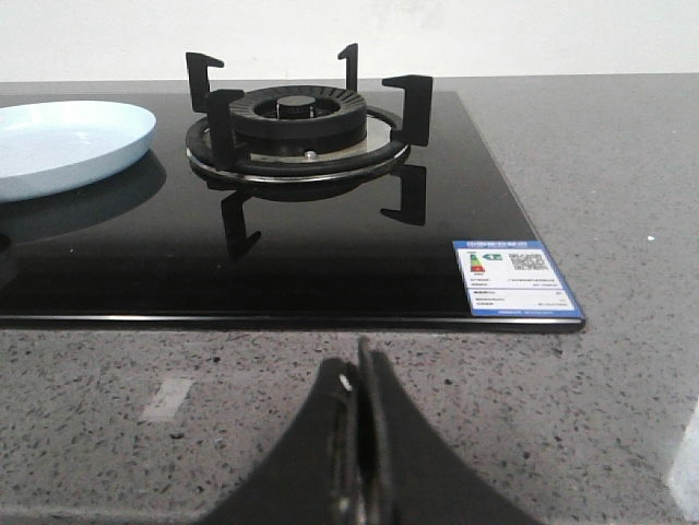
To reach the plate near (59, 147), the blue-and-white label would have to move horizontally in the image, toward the left.
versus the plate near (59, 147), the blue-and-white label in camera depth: closer
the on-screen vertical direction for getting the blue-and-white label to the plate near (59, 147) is up
